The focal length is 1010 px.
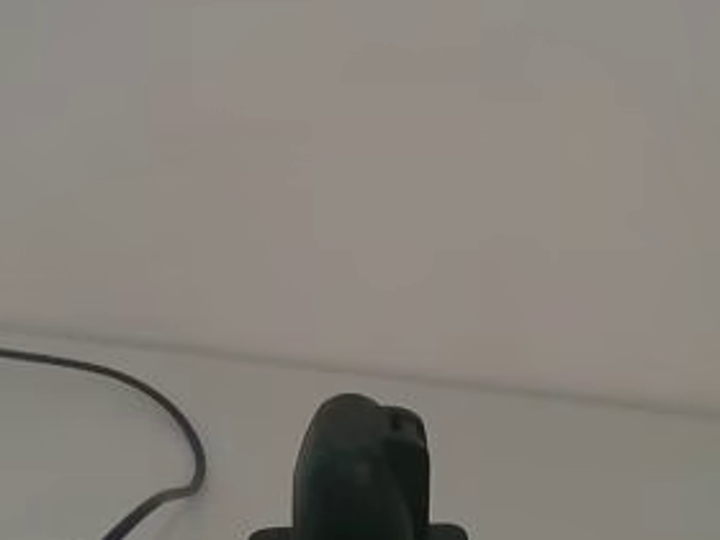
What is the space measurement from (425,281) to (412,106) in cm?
9.2

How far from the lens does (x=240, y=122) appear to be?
20.06 inches

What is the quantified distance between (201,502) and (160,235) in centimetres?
17.0

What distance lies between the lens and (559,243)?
20.24 inches

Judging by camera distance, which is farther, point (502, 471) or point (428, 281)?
point (428, 281)

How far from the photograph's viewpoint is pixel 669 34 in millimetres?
467

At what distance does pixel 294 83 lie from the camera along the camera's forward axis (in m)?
0.50

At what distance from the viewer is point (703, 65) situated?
471 millimetres

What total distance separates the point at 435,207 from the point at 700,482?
0.18 meters

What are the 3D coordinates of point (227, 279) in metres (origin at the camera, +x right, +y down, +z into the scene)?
(-0.072, 0.006, 0.547)

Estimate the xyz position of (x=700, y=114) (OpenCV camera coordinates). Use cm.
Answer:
(15.6, -7.0, 47.9)

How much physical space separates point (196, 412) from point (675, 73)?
10.77 inches

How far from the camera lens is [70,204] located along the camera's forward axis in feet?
1.77

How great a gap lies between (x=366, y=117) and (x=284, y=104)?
4.1 centimetres

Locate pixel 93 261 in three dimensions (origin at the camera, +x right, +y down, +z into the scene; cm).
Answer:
(-14.6, -0.4, 55.3)

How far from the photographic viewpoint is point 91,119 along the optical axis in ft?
1.70

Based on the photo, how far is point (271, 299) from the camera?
0.55 metres

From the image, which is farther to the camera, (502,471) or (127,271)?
(127,271)

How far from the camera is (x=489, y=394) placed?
0.52 meters

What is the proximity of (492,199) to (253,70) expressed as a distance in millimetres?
132

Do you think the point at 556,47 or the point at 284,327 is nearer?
the point at 556,47
